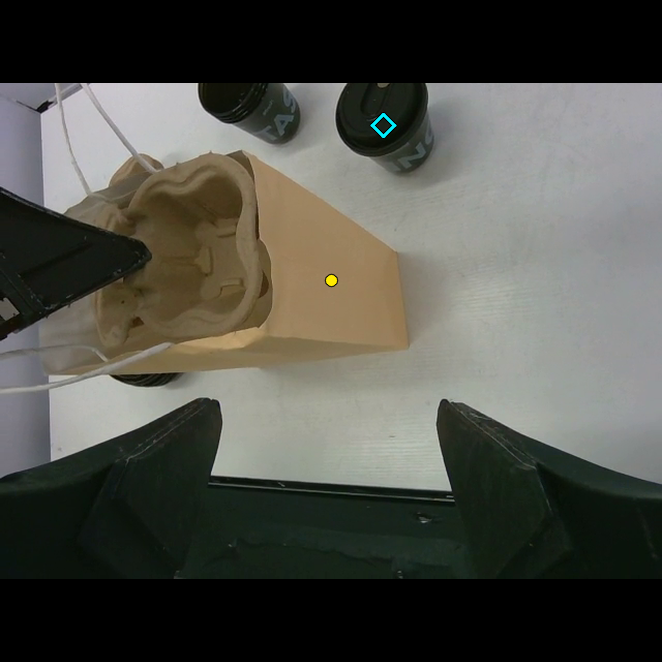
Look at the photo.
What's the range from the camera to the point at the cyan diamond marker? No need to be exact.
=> Approx. 0.36 m.
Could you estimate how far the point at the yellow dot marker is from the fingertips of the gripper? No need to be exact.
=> Approx. 0.16 m.
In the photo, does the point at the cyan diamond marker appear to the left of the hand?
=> No.
